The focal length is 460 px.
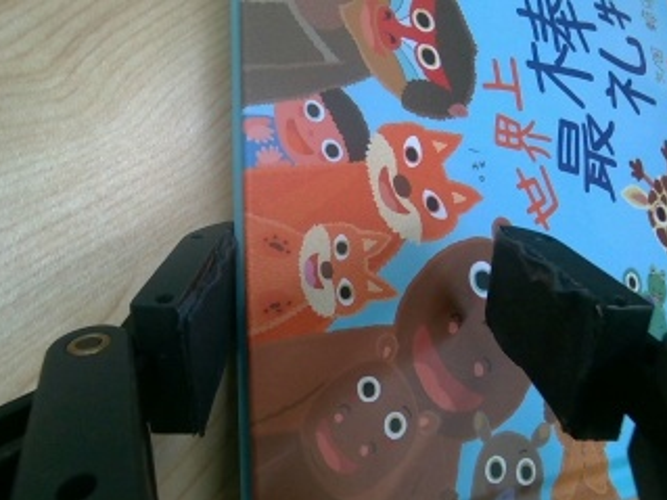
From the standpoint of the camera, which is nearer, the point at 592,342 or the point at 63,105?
the point at 592,342

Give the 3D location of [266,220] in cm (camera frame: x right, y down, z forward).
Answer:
(-1.3, -0.6, 8.7)

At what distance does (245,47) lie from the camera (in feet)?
0.304

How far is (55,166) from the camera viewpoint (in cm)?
9.6

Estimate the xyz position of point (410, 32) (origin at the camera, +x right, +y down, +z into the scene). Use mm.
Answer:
(19, -54, 113)

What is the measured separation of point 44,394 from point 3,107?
0.072 m

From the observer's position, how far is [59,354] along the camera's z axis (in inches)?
2.38

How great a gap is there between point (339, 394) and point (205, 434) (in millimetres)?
35

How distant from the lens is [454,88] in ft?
0.381

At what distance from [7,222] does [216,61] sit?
6.3 centimetres

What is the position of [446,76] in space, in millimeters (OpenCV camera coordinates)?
(28, -44, 115)

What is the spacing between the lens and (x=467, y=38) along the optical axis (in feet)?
0.406

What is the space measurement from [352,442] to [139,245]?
62 mm

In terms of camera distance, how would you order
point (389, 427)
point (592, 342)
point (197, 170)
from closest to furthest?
point (592, 342) → point (389, 427) → point (197, 170)

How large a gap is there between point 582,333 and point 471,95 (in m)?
0.073

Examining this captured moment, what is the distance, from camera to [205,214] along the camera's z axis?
0.356 feet

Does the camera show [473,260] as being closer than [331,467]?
No

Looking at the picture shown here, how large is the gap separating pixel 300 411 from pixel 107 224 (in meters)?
0.058

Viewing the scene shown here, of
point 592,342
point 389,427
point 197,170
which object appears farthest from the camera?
point 197,170

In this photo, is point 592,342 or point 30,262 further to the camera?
point 30,262

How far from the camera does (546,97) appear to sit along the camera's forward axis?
137 mm

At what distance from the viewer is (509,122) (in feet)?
0.407

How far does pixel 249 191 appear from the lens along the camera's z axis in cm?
8.7
